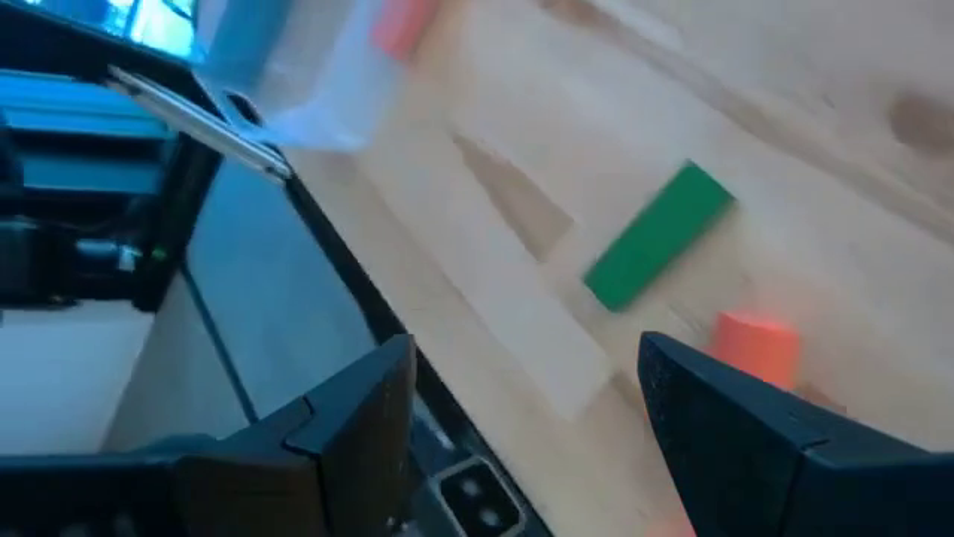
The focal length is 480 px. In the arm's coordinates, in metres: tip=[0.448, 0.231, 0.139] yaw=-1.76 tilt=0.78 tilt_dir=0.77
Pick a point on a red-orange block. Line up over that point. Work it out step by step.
Red-orange block: at (757, 346)
Going straight down, the gripper lands at: (707, 323)
Gap right in the image ≈ 0.025 m
Gap up in the image ≈ -0.007 m
Image right, in the arm's axes = (cos(yaw), sin(yaw)) = (cos(-1.76), sin(-1.76)) = (-0.188, -0.982)
Image up, in the arm's axes = (-sin(yaw), cos(yaw)) = (0.982, -0.188)
Move = gap right · image right + gap up · image up = 0.025 · (-0.188, -0.982) + (-0.007) · (0.982, -0.188) = (-0.012, -0.023) m
New position = tip + move = (0.448, 0.231) + (-0.012, -0.023) = (0.436, 0.208) m
Length of the move = √((-0.012)² + (-0.023)²) = 0.026 m
Lined up before the move (within 0.02 m)? 0.026 ≥ 0.02, so no
